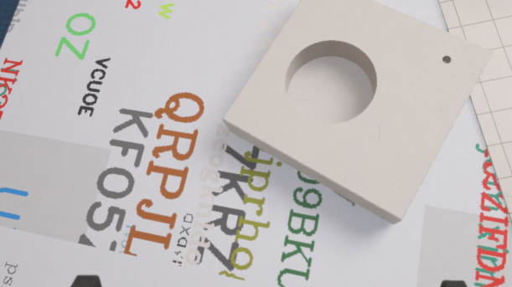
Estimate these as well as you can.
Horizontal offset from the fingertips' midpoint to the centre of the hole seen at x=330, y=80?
around 0.093 m
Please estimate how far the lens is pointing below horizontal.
around 71°
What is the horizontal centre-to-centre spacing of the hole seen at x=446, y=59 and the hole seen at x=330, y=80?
around 0.054 m
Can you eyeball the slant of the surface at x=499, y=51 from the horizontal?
around 0°
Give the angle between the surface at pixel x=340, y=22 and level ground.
around 0°
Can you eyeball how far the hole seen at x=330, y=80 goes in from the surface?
around 0.016 m
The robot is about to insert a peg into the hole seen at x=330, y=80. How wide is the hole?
around 0.043 m
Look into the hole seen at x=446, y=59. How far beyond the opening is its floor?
around 0.005 m
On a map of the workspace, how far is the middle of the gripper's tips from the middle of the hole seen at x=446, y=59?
around 0.124 m
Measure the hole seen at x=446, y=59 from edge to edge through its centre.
around 0.004 m
